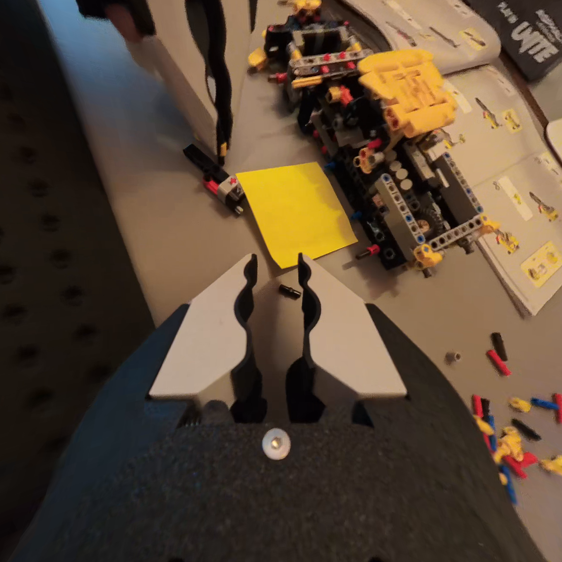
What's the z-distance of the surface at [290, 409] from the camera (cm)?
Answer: 15.4 centimeters
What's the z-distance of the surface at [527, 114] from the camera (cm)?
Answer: 29.2 centimeters
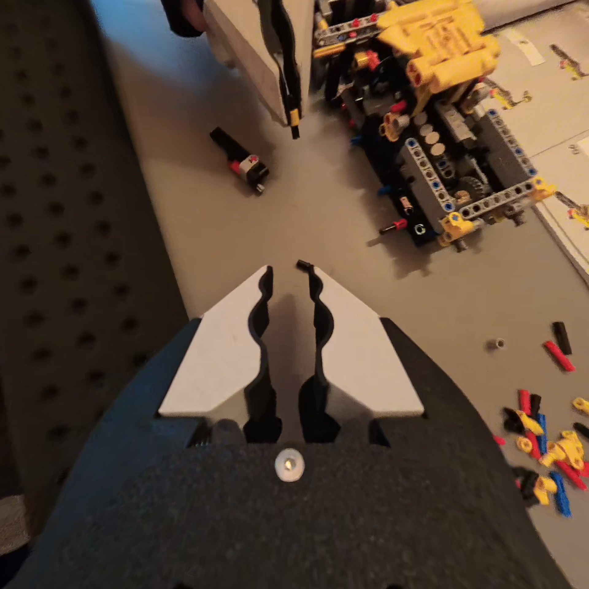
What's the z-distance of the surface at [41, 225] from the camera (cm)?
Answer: 15.0 centimeters
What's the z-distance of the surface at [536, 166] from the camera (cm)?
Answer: 21.1 centimeters
